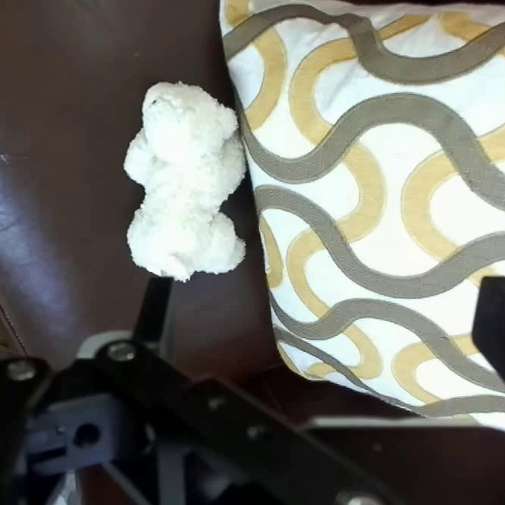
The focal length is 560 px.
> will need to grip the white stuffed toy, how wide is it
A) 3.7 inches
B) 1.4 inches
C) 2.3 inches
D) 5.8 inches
A
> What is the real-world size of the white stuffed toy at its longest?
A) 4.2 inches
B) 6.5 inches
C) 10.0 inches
B
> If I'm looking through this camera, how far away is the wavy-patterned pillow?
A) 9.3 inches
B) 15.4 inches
B
